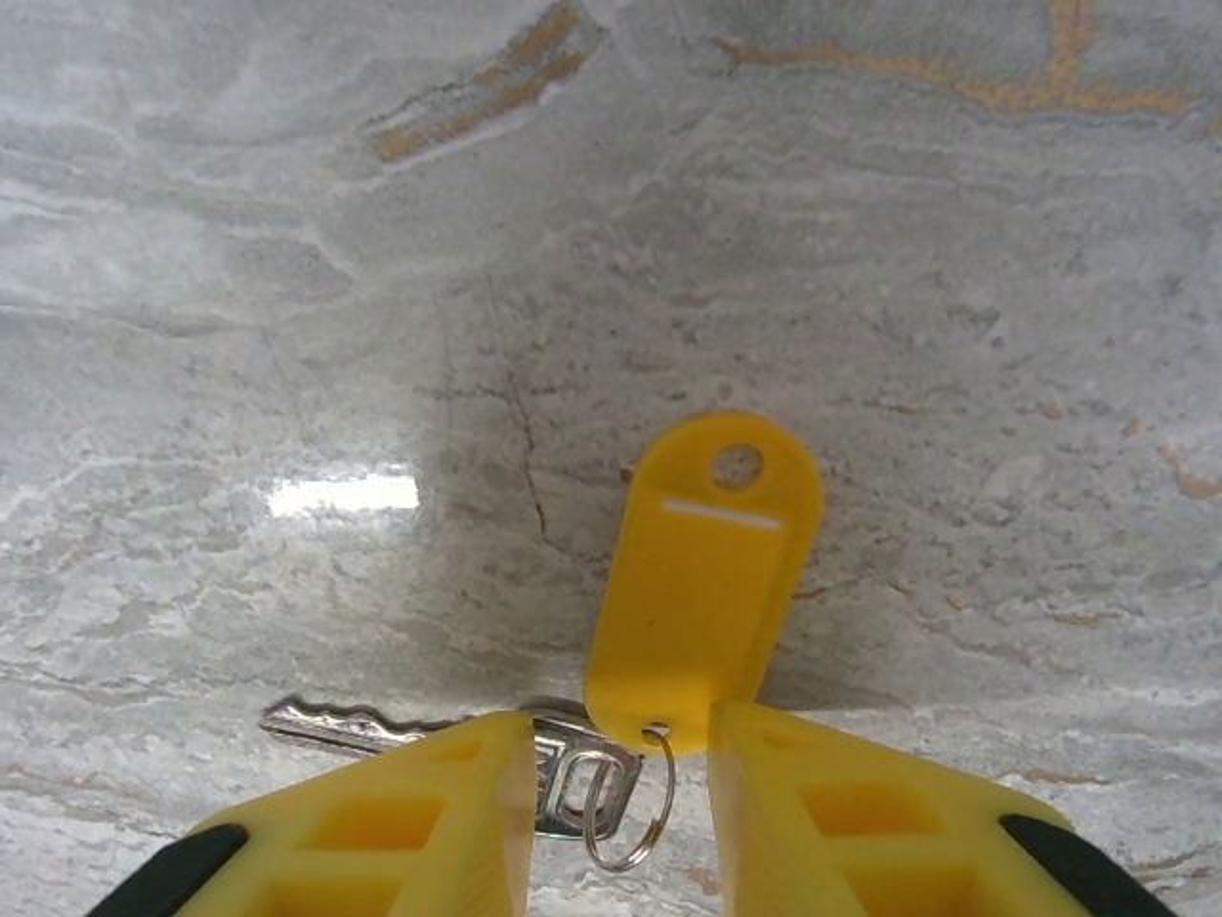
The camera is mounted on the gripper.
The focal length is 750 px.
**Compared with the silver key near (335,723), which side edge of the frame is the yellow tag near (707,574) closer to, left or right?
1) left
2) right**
2

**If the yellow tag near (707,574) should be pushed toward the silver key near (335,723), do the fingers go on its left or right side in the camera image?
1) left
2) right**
2

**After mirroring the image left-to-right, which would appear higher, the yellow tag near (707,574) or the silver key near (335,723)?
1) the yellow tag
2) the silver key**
1

